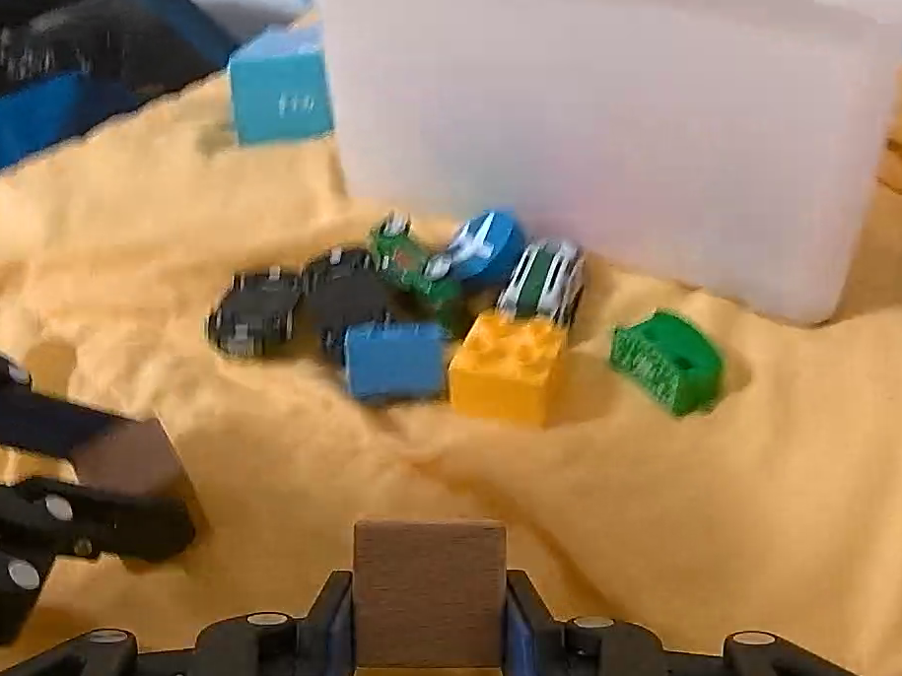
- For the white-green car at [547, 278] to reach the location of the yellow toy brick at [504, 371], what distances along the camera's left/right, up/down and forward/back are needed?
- 0.020 meters to the left; 0.037 meters down; 0.037 meters back
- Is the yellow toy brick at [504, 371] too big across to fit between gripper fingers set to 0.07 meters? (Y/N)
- N
